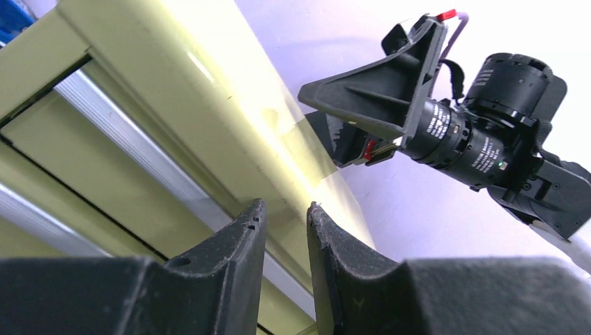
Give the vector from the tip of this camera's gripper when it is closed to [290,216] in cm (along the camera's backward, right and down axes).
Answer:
(-0.9, 0.2, 0.6)

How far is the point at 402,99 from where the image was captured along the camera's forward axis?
0.753 feet

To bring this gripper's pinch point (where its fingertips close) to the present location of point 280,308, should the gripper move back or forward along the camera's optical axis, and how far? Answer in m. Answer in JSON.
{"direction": "forward", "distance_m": 0.072}

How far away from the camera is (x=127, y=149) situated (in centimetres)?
12.7

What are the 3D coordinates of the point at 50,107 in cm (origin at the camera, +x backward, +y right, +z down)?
(-11.8, -9.5, -2.5)

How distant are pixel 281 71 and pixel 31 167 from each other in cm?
38.0

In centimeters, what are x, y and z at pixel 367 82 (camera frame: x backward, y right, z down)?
(-23.0, 5.9, -6.7)

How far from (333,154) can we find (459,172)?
12.2 cm

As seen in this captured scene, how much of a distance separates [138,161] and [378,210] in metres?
0.49

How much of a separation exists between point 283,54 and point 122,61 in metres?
0.38

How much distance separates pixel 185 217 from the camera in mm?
160

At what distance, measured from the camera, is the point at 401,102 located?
0.22 m

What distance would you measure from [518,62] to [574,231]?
0.16 metres

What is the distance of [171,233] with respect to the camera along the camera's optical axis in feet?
0.55

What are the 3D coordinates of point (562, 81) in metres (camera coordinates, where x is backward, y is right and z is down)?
(-0.273, 0.250, -0.082)

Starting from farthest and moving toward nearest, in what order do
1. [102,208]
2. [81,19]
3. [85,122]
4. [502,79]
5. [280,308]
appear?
[502,79]
[280,308]
[102,208]
[85,122]
[81,19]

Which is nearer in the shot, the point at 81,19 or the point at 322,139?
the point at 81,19

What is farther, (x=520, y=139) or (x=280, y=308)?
(x=520, y=139)

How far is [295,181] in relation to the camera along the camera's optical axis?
6.01 inches

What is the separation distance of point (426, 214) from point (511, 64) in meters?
0.36

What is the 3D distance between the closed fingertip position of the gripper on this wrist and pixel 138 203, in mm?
75

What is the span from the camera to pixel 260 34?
44.2 cm

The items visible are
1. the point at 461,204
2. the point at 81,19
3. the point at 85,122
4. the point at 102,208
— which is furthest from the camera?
the point at 461,204

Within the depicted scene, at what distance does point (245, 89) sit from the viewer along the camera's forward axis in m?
0.14

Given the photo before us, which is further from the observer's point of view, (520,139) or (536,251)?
(536,251)

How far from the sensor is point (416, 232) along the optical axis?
0.58 m

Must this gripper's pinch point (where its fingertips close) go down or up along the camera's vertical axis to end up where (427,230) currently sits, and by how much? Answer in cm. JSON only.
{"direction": "down", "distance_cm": 9.9}
